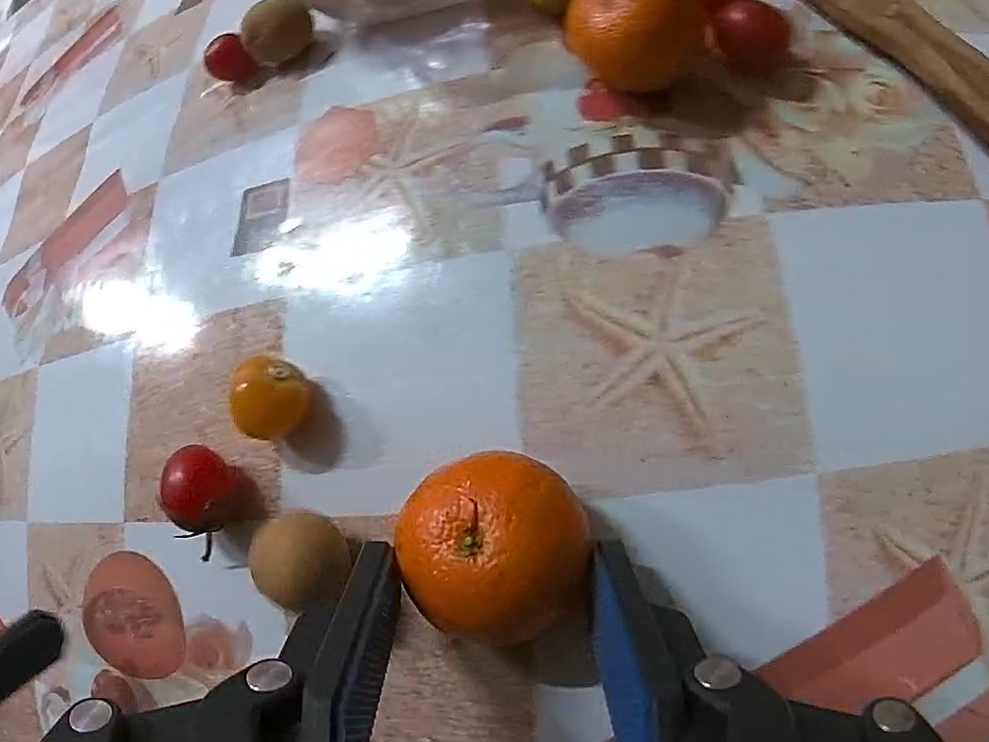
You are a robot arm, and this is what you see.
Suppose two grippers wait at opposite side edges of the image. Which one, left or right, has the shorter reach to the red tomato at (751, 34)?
right

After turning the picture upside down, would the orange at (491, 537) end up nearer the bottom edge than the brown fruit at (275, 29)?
no

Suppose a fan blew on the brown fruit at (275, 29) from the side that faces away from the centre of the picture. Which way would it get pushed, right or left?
right

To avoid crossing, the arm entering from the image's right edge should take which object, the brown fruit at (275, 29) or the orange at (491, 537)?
the orange

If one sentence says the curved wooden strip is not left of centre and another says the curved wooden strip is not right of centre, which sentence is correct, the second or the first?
the first

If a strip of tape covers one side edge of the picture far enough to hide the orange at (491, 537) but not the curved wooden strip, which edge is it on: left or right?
left

